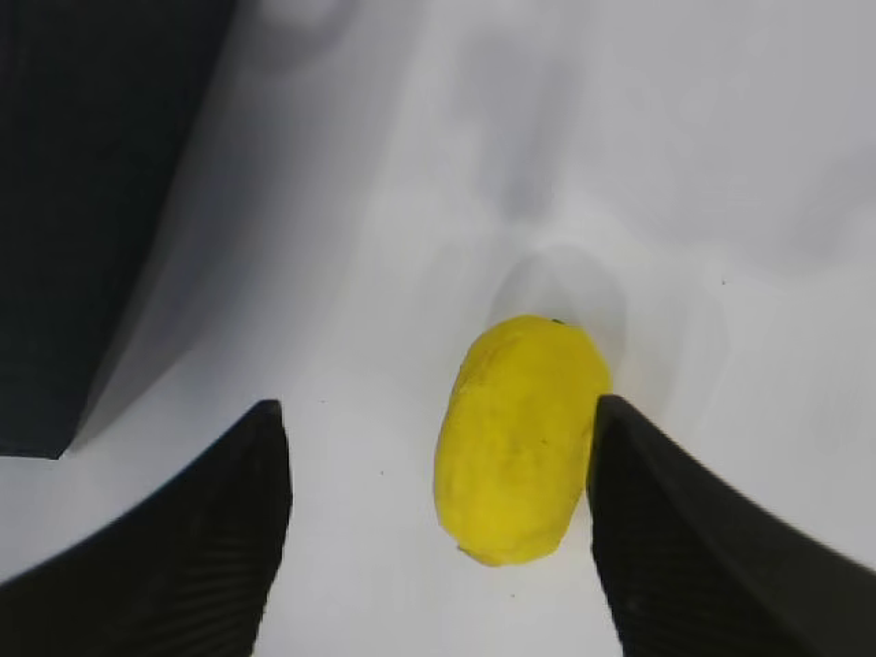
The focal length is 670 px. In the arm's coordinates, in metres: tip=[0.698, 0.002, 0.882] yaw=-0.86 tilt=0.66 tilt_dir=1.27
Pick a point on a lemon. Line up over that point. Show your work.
Lemon: pixel (520, 438)
Going straight down, the gripper lands at: (511, 425)
Gap right in the picture ~ 0.002 m
Gap up in the picture ~ -0.003 m
Picture right, in the arm's axes = (cos(yaw), sin(yaw)) = (cos(-0.86), sin(-0.86)) = (0.652, -0.758)
Picture up, in the arm's axes = (-sin(yaw), cos(yaw)) = (0.758, 0.652)
Move = gap right * picture right + gap up * picture up = 0.002 * (0.652, -0.758) + (-0.003) * (0.758, 0.652) = (-0.001, -0.003) m
Target = tip + move = (0.698, 0.002) + (-0.001, -0.003) = (0.697, -0.001) m
Length of the move = sqrt((-0.001)**2 + (-0.003)**2) = 0.003 m
Lined up to begin with (within 0.02 m)? 0.003 < 0.02, so yes
